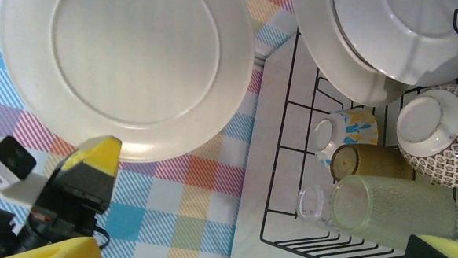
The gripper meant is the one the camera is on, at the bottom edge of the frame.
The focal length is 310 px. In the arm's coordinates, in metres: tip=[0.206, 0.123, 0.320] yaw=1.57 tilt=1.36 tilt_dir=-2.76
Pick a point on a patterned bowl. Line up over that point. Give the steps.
Patterned bowl: at (444, 156)
Where the gripper would land: right of the picture
Error right in the picture ≈ -0.043 m
Error up in the picture ≈ 0.144 m
Picture right, in the arm's axes = (cos(yaw), sin(yaw)) = (cos(1.57), sin(1.57)) = (0.001, 1.000)
Picture up, in the arm's axes = (-sin(yaw), cos(yaw)) = (-1.000, 0.001)
Move = error right * picture right + error up * picture up = -0.043 * (0.001, 1.000) + 0.144 * (-1.000, 0.001) = (-0.144, -0.043) m
Goal = tip + move = (0.206, 0.123) + (-0.144, -0.043) = (0.062, 0.080) m
Length of the move = sqrt((-0.144)^2 + (-0.043)^2) = 0.150 m
Lined up already (within 0.02 m)? 0.150 >= 0.02, so no
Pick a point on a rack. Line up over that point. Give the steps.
Rack: at (355, 256)
Where the gripper would land: right of the picture
Error right in the picture ≈ -0.254 m
Error up in the picture ≈ 0.118 m
Picture right, in the arm's axes = (cos(yaw), sin(yaw)) = (cos(1.57), sin(1.57)) = (0.001, 1.000)
Picture up, in the arm's axes = (-sin(yaw), cos(yaw)) = (-1.000, 0.001)
Move = error right * picture right + error up * picture up = -0.254 * (0.001, 1.000) + 0.118 * (-1.000, 0.001) = (-0.118, -0.254) m
Goal = tip + move = (0.206, 0.123) + (-0.118, -0.254) = (0.088, -0.131) m
Length of the move = sqrt((-0.118)^2 + (-0.254)^2) = 0.280 m
Lined up already (within 0.02 m)? 0.280 >= 0.02, so no
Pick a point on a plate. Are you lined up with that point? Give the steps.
Plate: at (128, 39)
Where the gripper would land: right of the picture
Error right in the picture ≈ -0.149 m
Error up in the picture ≈ 0.259 m
Picture right, in the arm's axes = (cos(yaw), sin(yaw)) = (cos(1.57), sin(1.57)) = (0.001, 1.000)
Picture up, in the arm's axes = (-sin(yaw), cos(yaw)) = (-1.000, 0.001)
Move = error right * picture right + error up * picture up = -0.149 * (0.001, 1.000) + 0.259 * (-1.000, 0.001) = (-0.259, -0.149) m
Goal = tip + move = (0.206, 0.123) + (-0.259, -0.149) = (-0.053, -0.026) m
Length of the move = sqrt((-0.259)^2 + (-0.149)^2) = 0.299 m
Lined up (within 0.02 m)? 0.299 >= 0.02, so no
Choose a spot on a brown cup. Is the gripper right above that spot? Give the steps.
Brown cup: at (358, 158)
Where the gripper would land: right of the picture
Error right in the picture ≈ -0.120 m
Error up in the picture ≈ 0.178 m
Picture right, in the arm's axes = (cos(yaw), sin(yaw)) = (cos(1.57), sin(1.57)) = (0.001, 1.000)
Picture up, in the arm's axes = (-sin(yaw), cos(yaw)) = (-1.000, 0.001)
Move = error right * picture right + error up * picture up = -0.120 * (0.001, 1.000) + 0.178 * (-1.000, 0.001) = (-0.178, -0.120) m
Goal = tip + move = (0.206, 0.123) + (-0.178, -0.120) = (0.028, 0.003) m
Length of the move = sqrt((-0.178)^2 + (-0.120)^2) = 0.215 m
Lined up (within 0.02 m)? 0.215 >= 0.02, so no
